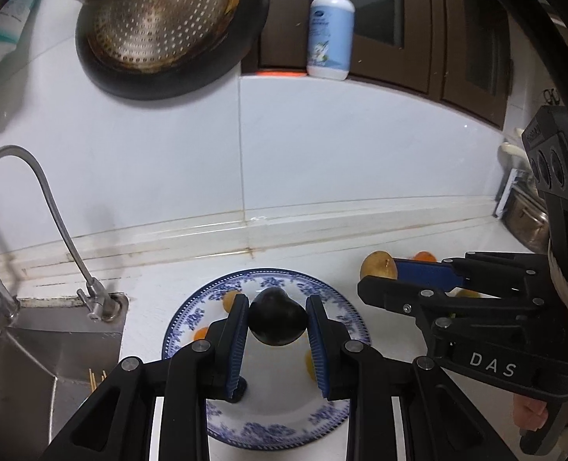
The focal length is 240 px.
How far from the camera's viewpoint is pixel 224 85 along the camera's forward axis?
0.771 ft

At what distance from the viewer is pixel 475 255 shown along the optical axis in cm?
12.6

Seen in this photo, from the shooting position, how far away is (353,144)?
322 millimetres

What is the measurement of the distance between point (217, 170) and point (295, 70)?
0.613 ft

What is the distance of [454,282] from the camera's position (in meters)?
0.12

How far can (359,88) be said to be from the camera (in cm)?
27.3

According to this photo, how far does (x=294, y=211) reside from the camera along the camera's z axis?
0.36 metres

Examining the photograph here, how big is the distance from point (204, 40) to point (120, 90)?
0.356 feet

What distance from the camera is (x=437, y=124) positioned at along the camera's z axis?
33.0cm

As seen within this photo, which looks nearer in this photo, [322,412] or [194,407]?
[194,407]

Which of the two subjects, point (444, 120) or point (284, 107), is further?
point (444, 120)

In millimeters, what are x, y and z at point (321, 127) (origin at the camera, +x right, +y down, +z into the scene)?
(50, -138, 296)

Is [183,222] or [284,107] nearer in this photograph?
[284,107]

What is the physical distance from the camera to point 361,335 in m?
0.23

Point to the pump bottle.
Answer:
(330,30)

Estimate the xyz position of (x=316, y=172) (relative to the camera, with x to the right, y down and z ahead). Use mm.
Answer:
(47, -83, 335)

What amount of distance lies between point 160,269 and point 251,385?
219 millimetres

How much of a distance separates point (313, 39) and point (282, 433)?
0.44m
